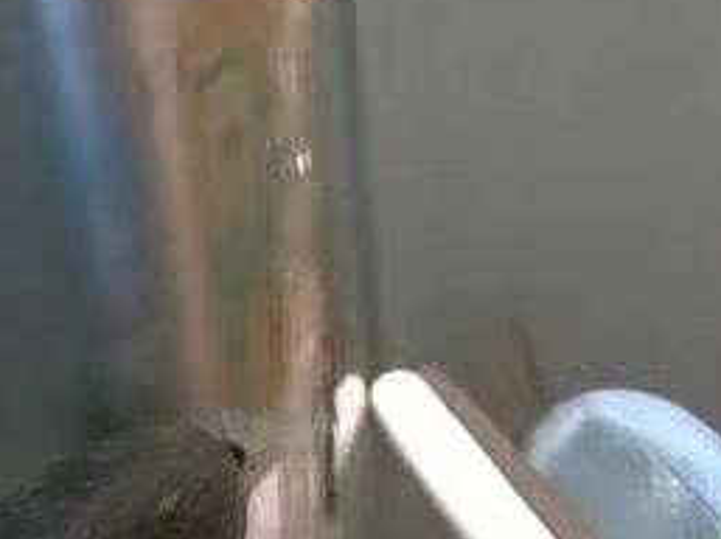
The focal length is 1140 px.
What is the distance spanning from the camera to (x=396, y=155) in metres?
0.566

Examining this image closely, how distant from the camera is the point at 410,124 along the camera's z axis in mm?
567

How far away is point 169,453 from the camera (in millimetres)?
90

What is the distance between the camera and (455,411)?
37.2cm

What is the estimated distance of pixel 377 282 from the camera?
0.578 metres

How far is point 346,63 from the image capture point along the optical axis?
0.533 m

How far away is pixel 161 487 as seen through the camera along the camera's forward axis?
8.5cm

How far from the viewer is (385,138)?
558 millimetres

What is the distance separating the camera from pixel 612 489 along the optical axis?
0.431 metres
